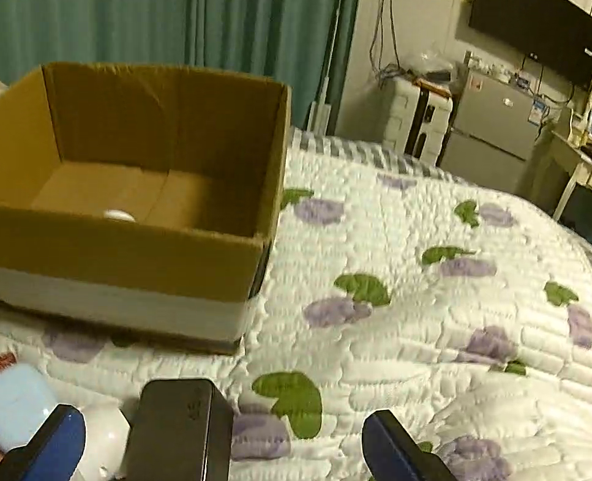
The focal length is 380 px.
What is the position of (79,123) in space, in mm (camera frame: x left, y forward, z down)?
(191, 297, -116)

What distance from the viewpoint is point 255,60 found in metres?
1.973

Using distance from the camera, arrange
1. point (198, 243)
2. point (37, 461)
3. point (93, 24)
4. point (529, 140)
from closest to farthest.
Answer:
point (37, 461) → point (198, 243) → point (93, 24) → point (529, 140)

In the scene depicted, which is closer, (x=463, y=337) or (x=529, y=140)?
(x=463, y=337)

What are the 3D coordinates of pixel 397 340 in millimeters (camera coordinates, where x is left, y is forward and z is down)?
(-60, 210, 56)

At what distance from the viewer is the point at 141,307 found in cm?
18.7

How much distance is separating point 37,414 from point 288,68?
211.3 centimetres

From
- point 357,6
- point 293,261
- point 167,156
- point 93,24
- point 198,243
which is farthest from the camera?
point 357,6

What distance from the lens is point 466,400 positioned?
0.196 meters

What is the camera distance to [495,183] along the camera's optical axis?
5.191 ft

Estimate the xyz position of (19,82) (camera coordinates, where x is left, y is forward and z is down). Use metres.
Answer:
(0.209, 0.226, -0.141)

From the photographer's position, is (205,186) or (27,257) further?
(205,186)

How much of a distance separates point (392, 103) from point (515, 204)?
125.3 cm

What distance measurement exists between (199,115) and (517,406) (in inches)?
12.42

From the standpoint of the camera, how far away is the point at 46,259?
158 millimetres

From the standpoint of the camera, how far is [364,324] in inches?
8.86

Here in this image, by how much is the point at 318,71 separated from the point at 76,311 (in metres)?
2.045

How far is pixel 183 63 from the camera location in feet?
6.578

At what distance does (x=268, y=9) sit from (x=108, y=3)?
0.900 m

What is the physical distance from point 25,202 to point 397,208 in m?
0.345

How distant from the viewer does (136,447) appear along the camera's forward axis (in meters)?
0.146

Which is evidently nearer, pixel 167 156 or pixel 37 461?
pixel 37 461

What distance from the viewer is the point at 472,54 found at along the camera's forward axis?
5.047ft
